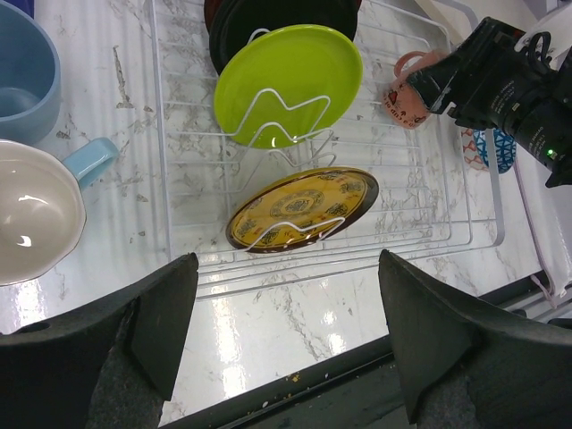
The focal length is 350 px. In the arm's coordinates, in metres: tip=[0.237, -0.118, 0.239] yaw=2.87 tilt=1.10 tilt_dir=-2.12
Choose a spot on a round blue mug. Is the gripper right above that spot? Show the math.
Round blue mug: at (30, 79)
Where the gripper would land: (177, 264)
Offset right in the picture ~ -0.129 m
Offset up in the picture ~ 0.147 m
Picture right, in the arm's axes = (cos(yaw), sin(yaw)) = (cos(2.87), sin(2.87)) = (-0.963, 0.268)
Picture up, in the arm's axes = (-sin(yaw), cos(yaw)) = (-0.268, -0.963)
Move = offset right * picture right + offset up * picture up = -0.129 * (-0.963, 0.268) + 0.147 * (-0.268, -0.963) = (0.085, -0.176) m
New position = tip + move = (0.237, -0.118) + (0.085, -0.176) = (0.322, -0.294) m
Distance to move = sqrt(0.085**2 + (-0.176)**2) = 0.195 m
Lined up (within 0.02 m)? 0.195 >= 0.02, so no
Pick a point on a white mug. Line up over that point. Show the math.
White mug: at (29, 223)
Where the gripper would land: (177, 264)
Offset right in the picture ~ -0.119 m
Offset up in the picture ~ 0.029 m
Picture right, in the arm's axes = (cos(yaw), sin(yaw)) = (cos(2.87), sin(2.87)) = (-0.963, 0.268)
Picture up, in the arm's axes = (-sin(yaw), cos(yaw)) = (-0.268, -0.963)
Move = offset right * picture right + offset up * picture up = -0.119 * (-0.963, 0.268) + 0.029 * (-0.268, -0.963) = (0.107, -0.060) m
New position = tip + move = (0.237, -0.118) + (0.107, -0.060) = (0.344, -0.178) m
Distance to move = sqrt(0.107**2 + (-0.060)**2) = 0.123 m
Already lined up (within 0.02 m)? 0.123 >= 0.02, so no
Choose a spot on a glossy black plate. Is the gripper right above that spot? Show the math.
Glossy black plate: at (239, 18)
Where the gripper would land: (177, 264)
Offset right in the picture ~ 0.023 m
Offset up in the picture ~ 0.214 m
Picture right, in the arm's axes = (cos(yaw), sin(yaw)) = (cos(2.87), sin(2.87)) = (-0.963, 0.268)
Picture up, in the arm's axes = (-sin(yaw), cos(yaw)) = (-0.268, -0.963)
Move = offset right * picture right + offset up * picture up = 0.023 * (-0.963, 0.268) + 0.214 * (-0.268, -0.963) = (-0.080, -0.200) m
New position = tip + move = (0.237, -0.118) + (-0.080, -0.200) = (0.157, -0.318) m
Distance to move = sqrt((-0.080)**2 + (-0.200)**2) = 0.215 m
Lined up (within 0.02 m)? 0.215 >= 0.02, so no
